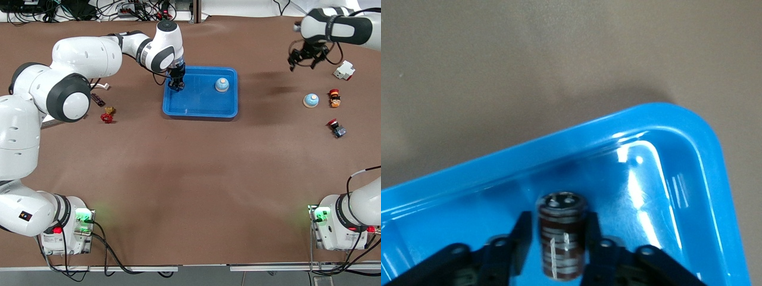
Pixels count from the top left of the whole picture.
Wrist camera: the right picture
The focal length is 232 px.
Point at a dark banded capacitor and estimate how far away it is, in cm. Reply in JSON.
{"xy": [561, 238], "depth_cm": 13.5}
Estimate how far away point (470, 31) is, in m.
0.138
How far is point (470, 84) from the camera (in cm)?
14.4
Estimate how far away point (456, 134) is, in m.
0.151
